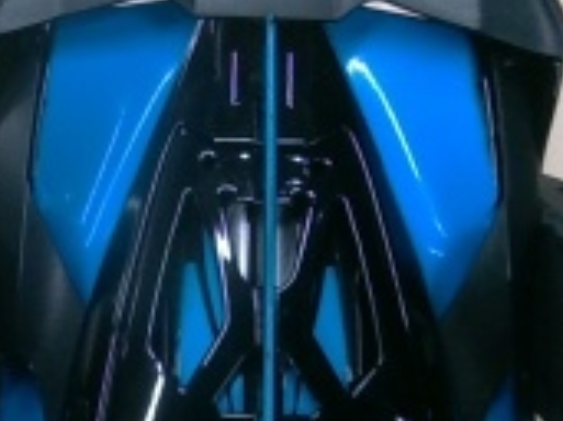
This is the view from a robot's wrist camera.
1. Let me know the depth of the point at (x=126, y=185). [millimeters]
78
2. What's the depth of the glossy blue-and-black toy car at (x=268, y=251) in this frame? [millimeters]
79
3. From the camera, how far is the point at (x=159, y=350)? [millimeters]
76
4. Based on this photo, what's the distance between the glossy blue-and-black toy car at (x=268, y=251) and the point at (x=446, y=399)? [millimeters]
24
5. What's the depth to the point at (x=251, y=366)? [millimeters]
77
